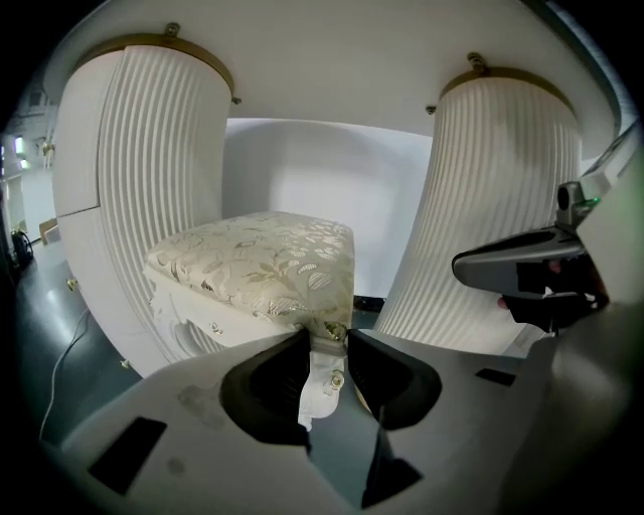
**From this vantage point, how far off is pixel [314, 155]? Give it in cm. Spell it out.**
forty-four centimetres

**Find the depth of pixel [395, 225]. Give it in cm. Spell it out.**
fifty-two centimetres

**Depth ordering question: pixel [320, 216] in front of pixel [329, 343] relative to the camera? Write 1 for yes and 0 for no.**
0

